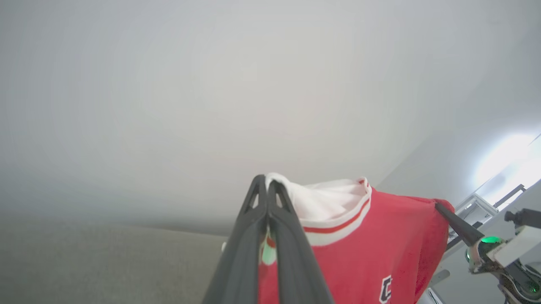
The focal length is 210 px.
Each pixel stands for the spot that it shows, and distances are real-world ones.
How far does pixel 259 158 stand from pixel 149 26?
28.9cm

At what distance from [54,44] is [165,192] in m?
0.29

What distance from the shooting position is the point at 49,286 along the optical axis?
0.612 ft

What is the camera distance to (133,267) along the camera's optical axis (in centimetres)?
24.3

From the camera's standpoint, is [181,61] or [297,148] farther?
[297,148]

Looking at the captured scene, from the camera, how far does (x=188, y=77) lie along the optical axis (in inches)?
12.48

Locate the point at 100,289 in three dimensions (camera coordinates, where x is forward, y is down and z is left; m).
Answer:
(0.207, 0.156, 0.178)

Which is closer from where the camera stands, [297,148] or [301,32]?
[301,32]

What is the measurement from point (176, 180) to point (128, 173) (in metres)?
0.08

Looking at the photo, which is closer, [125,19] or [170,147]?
[125,19]

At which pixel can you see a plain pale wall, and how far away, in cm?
(211, 84), 33.2 cm

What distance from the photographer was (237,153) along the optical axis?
1.371 ft

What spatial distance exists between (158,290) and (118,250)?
0.07m

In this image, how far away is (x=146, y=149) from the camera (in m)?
0.36

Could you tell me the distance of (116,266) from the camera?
9.25 inches

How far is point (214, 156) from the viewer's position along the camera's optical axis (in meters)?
0.41

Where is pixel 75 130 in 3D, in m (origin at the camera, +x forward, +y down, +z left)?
(0.317, -0.022, 0.307)

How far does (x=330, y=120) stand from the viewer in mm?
430
